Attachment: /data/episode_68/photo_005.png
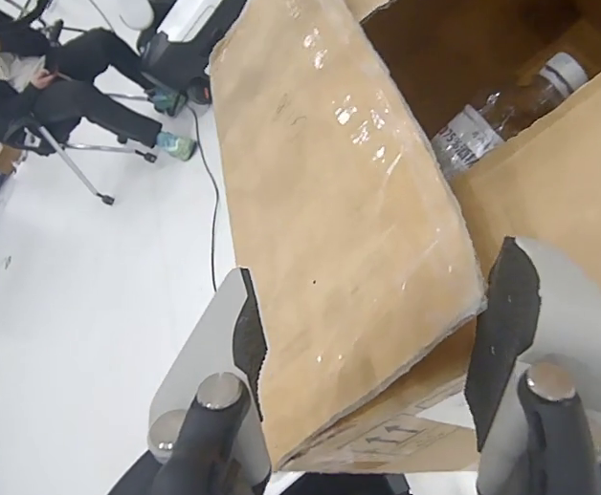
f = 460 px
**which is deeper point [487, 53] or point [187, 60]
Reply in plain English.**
Point [187, 60] is more distant.

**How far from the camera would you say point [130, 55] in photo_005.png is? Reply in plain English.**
Close to 7.1 ft.

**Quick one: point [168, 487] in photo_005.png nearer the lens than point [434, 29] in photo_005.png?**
yes

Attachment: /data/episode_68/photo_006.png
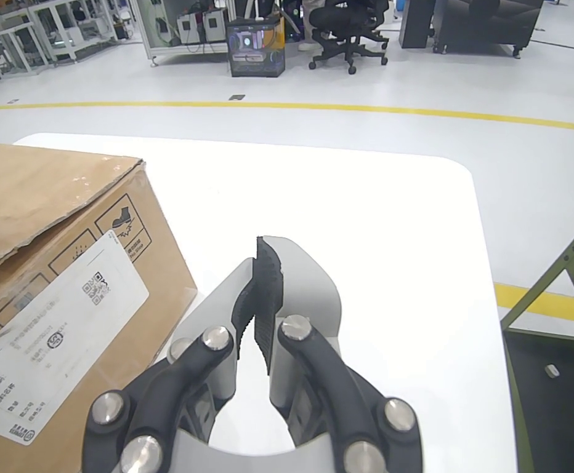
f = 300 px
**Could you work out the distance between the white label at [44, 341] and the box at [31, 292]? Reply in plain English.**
roughly 0.1 ft

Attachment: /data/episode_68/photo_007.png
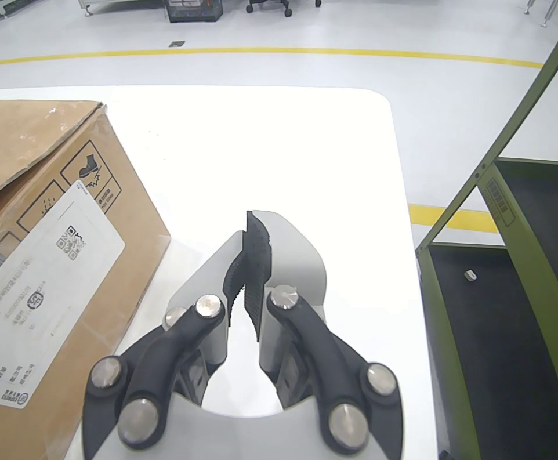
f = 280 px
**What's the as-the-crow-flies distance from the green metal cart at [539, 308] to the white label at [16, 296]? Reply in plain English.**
roughly 2.1 ft

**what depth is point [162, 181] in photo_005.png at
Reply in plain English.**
Roughly 7.9 ft.

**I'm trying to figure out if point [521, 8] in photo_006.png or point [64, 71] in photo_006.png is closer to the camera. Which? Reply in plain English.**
Closer: point [521, 8] in photo_006.png

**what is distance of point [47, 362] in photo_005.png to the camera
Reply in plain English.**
Estimated at 8.3 ft.

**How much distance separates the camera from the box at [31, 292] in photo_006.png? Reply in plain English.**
Looks like 0.5 ft.

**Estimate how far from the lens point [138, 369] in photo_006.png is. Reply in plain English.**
Estimated at 0.8 ft.

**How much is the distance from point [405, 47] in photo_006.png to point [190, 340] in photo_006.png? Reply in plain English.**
The distance is about 12.6 ft.

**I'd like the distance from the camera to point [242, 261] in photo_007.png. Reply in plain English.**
0.4 ft, roughly.

